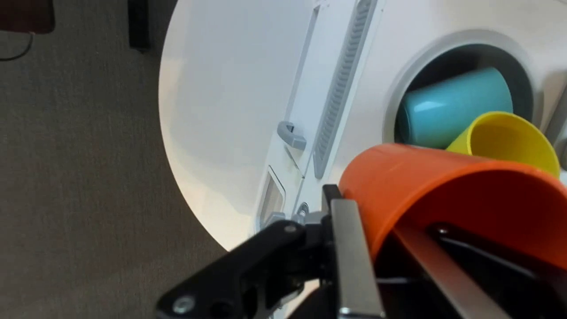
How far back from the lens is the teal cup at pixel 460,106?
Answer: Depth: 29.6 centimetres.
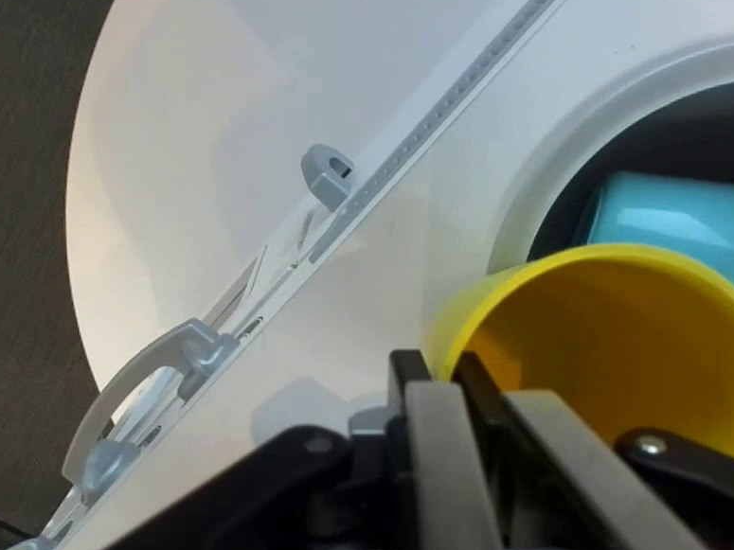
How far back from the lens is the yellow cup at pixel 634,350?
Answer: Depth: 20.5 centimetres.
